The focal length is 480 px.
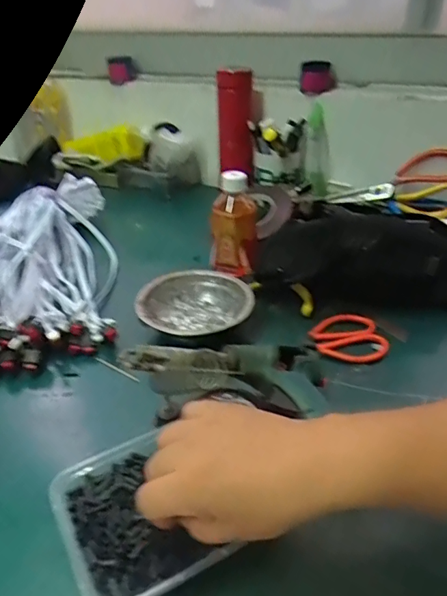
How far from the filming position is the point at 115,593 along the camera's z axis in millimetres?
275

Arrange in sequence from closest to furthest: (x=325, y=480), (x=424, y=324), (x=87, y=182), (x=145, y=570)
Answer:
(x=325, y=480)
(x=145, y=570)
(x=424, y=324)
(x=87, y=182)

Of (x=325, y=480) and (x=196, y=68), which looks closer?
(x=325, y=480)

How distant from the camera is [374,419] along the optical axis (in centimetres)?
28.0

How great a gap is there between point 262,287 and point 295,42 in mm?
399

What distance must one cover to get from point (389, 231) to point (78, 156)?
61.7 cm

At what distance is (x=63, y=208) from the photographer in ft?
2.263

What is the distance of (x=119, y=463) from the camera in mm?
355

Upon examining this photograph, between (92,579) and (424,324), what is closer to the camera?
(92,579)

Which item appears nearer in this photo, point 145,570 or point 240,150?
point 145,570

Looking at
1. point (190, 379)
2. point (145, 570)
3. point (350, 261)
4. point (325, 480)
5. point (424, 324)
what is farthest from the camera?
point (350, 261)

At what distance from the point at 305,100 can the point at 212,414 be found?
0.591 m

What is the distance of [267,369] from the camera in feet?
1.333

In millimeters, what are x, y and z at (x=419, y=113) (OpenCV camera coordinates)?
(273, -257, 662)

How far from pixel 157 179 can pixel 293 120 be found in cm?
25.3

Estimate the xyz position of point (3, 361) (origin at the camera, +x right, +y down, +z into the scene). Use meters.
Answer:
(-0.218, 0.063, 0.470)

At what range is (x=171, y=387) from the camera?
1.290 feet

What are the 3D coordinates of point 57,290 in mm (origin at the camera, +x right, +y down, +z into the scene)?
(-198, -9, 565)

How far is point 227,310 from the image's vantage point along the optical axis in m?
0.559

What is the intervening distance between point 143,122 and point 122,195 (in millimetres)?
147

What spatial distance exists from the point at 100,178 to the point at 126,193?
59 millimetres

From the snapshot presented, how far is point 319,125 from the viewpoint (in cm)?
74.6

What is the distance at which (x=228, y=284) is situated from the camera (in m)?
0.563
